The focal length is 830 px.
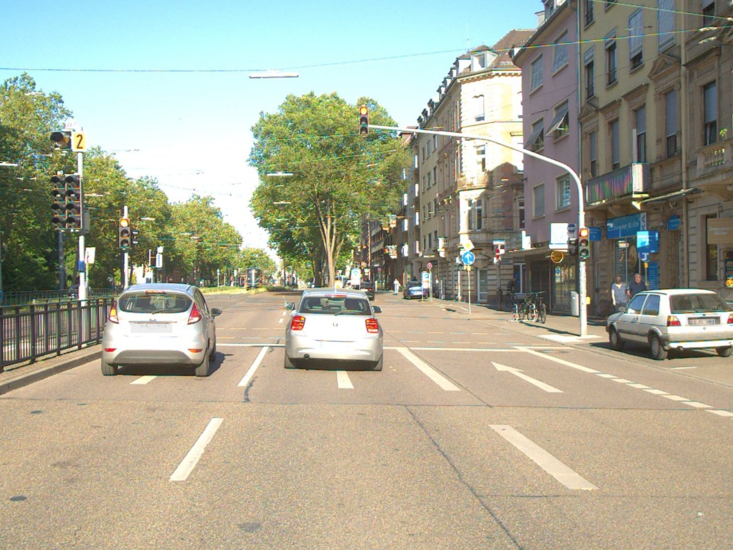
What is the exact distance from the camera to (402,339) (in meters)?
22.9

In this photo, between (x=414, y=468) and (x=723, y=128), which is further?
(x=723, y=128)

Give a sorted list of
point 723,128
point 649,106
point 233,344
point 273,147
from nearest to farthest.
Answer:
point 233,344 → point 723,128 → point 649,106 → point 273,147

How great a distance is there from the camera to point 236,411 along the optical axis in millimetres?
9916

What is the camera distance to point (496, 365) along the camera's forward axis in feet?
54.6

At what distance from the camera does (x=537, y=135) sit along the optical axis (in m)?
41.9

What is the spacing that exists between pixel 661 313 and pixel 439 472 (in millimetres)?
12235

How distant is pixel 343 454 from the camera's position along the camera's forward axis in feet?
24.4

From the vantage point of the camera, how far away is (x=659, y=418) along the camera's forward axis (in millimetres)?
10396

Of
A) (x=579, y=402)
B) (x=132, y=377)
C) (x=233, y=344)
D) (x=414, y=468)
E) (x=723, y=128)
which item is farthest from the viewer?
(x=723, y=128)

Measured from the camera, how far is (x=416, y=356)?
1818 cm

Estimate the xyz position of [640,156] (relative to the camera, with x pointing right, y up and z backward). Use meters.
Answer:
(9.73, 4.01, -29.86)

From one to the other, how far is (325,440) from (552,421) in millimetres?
3112

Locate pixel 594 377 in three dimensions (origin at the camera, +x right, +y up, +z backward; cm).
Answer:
(396, -171, -1456)

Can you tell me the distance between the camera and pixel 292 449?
25.1ft

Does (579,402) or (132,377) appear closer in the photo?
(579,402)

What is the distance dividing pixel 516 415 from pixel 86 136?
11.5 metres

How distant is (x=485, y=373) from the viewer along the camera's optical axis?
1499cm

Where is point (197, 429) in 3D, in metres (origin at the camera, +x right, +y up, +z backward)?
(-1.77, -1.54, -8.65)

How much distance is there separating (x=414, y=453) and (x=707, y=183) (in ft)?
56.6

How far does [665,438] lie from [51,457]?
20.2 feet

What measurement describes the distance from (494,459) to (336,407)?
315 centimetres

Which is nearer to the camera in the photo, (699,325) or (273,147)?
(699,325)
